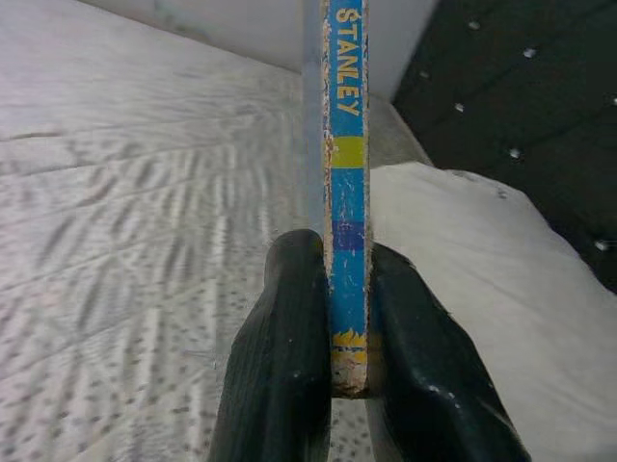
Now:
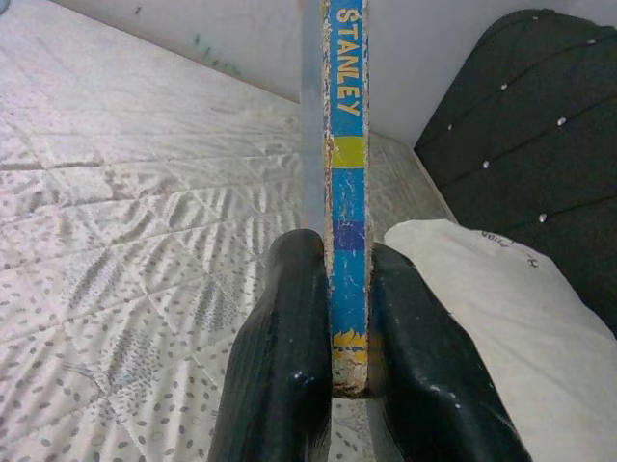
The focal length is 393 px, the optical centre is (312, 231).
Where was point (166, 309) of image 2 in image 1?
[134, 263]
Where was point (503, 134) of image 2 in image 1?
[475, 74]
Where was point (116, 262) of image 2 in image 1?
[80, 223]
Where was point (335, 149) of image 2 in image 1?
moved
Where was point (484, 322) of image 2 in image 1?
[451, 253]
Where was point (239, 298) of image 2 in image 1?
[208, 250]
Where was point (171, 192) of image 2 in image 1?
[136, 156]
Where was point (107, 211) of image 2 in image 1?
[69, 177]
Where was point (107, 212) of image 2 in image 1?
[69, 178]
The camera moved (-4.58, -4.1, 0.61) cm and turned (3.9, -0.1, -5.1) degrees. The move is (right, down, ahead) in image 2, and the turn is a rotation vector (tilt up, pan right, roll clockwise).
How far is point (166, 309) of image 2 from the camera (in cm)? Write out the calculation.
Same point in image 1: (134, 263)
Lens distortion: small
Corrected for the turn = (134, 263) rotated by (-3.9, 0.1, 5.1) degrees = (130, 274)
Parallax in x = 130 - 166 = -36 px
Pixels from centre = 130 - 312 = -182 px
Depth = (focal length * move right - pixels from centre * move ahead) / parallax = (393 * (-4.58) - (-182) * 0.61) / (-36) = (-1799.94 - (-111.02)) / (-36) = -1688.92 / (-36) = 46.9 cm
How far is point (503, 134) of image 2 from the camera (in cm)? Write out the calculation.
Same point in image 1: (475, 74)
Lens distortion: small
Corrected for the turn = (475, 74) rotated by (-3.9, 0.1, 5.1) degrees = (484, 119)
Parallax in x = 484 - 503 = -19 px
Pixels from centre = 484 - 312 = 172 px
Depth = (focal length * move right - pixels from centre * move ahead) / parallax = (393 * (-4.58) - 172 * 0.61) / (-19) = (-1799.94 - 104.92) / (-19) = -1904.86 / (-19) = 100.3 cm
